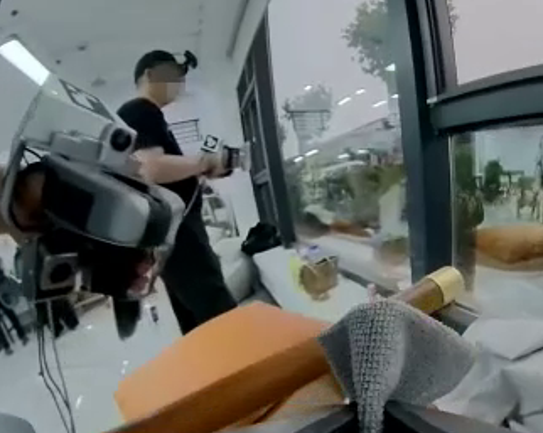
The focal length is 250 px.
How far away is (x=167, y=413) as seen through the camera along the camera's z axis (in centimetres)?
42.3

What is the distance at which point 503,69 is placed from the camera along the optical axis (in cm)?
40.8

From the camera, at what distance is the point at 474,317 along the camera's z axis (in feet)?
1.845

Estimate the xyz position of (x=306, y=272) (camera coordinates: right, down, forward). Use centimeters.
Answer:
(15.4, 25.8, 119.2)

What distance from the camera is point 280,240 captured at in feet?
7.848

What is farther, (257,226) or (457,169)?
(257,226)

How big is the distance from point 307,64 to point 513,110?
1383mm

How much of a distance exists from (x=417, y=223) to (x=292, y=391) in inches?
22.17

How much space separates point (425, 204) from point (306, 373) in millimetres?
543

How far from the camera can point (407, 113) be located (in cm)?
63.7

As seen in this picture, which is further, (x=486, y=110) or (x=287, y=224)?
(x=287, y=224)

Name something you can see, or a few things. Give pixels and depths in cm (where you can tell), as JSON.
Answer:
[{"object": "brass-coloured end cap", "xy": [451, 283], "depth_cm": 16.6}, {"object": "grey knitted cloth", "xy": [392, 346]}]

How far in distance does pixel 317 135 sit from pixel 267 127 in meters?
0.723

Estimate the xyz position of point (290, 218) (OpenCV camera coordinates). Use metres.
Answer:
(0.170, 0.012, 2.366)

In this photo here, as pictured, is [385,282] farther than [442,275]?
Yes

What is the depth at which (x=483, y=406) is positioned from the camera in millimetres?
250

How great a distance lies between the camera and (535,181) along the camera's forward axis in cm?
45.5

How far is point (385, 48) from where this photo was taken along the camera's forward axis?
0.887m
